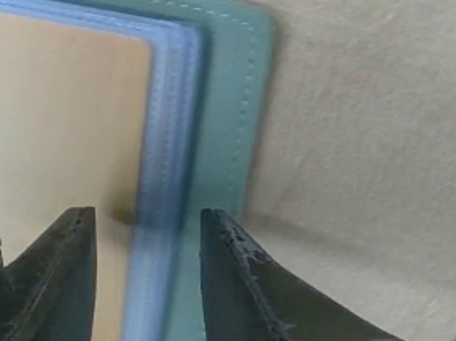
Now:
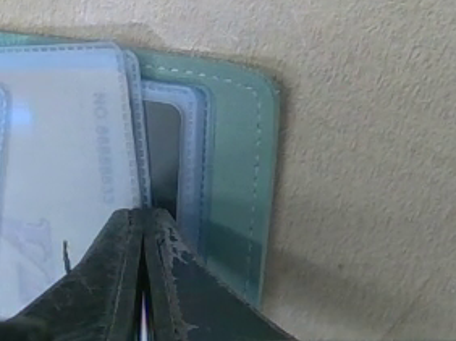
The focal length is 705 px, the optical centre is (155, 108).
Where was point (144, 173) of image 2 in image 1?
moved
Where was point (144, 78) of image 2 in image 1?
moved
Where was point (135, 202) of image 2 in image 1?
moved
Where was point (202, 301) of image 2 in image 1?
on the gripper
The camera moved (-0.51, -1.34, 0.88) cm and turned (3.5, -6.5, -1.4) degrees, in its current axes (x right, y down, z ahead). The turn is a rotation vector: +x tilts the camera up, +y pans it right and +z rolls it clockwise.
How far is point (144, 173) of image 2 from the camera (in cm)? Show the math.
Match in image 1: it moved, so can't triangulate
Depth by eye ≈ 15.3 cm
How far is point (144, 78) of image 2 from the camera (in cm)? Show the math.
Match in image 1: it moved, so can't triangulate
Depth by eye ≈ 15.0 cm
